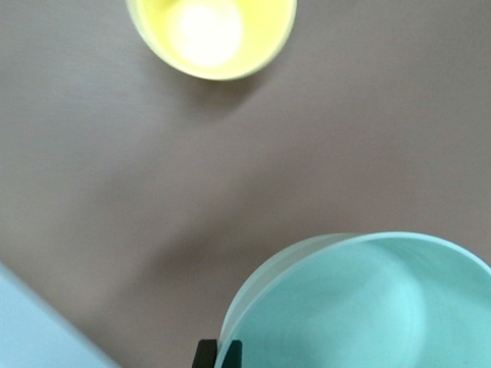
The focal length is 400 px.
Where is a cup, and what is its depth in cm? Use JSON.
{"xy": [210, 33], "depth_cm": 24.3}
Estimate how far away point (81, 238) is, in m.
0.28
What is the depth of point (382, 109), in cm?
28.8
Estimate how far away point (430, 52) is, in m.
0.28
